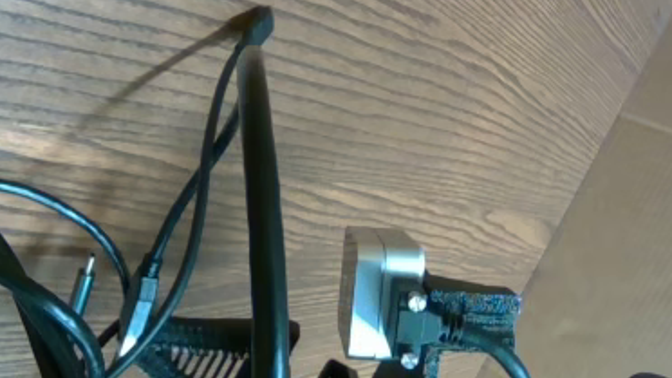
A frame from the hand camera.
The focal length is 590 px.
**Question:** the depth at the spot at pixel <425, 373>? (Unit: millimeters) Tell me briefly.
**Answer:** Depth: 188 mm.

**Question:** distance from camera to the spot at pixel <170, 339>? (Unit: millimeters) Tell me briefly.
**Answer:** 248 mm from the camera.

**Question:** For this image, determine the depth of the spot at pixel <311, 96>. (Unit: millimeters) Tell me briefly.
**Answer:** It's 333 mm away.

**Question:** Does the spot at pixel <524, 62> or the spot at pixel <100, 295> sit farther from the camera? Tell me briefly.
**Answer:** The spot at pixel <524, 62> is deeper.

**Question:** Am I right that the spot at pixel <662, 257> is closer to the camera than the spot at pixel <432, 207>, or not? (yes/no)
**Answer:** No

